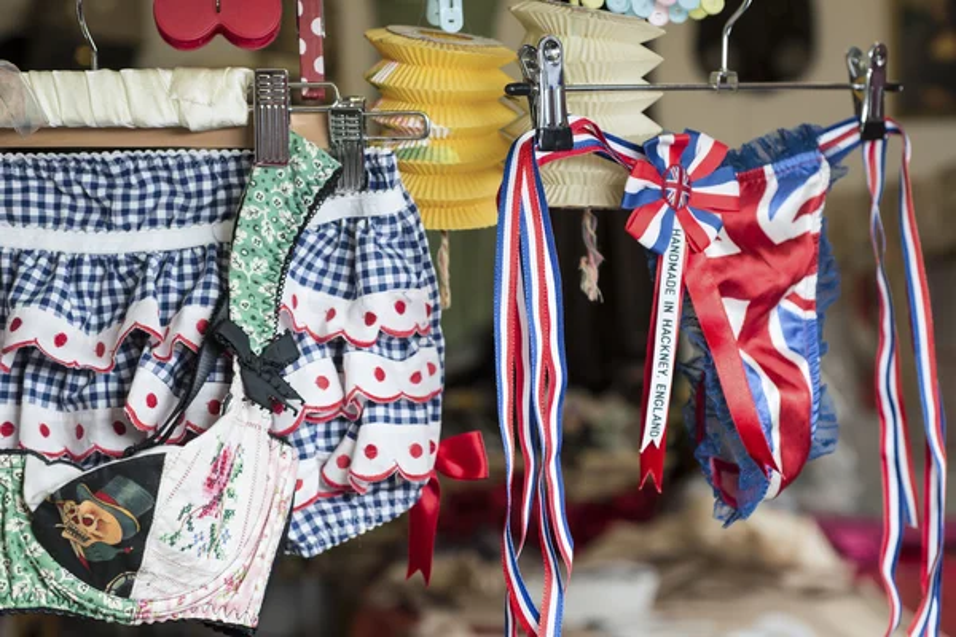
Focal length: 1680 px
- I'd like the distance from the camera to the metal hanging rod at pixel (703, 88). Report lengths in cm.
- It's roughly 122.9 centimeters from the lens.
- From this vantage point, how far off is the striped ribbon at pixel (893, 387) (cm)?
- Roughly 134.1 centimeters from the viewpoint.
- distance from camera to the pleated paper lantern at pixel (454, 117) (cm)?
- 123.4 centimeters from the camera.
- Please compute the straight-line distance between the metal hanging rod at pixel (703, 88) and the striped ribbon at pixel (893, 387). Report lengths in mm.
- Close to 301 millimeters.
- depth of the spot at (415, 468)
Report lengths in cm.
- Looks like 121.5 centimeters.
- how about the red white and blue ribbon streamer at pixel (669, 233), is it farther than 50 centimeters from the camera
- yes
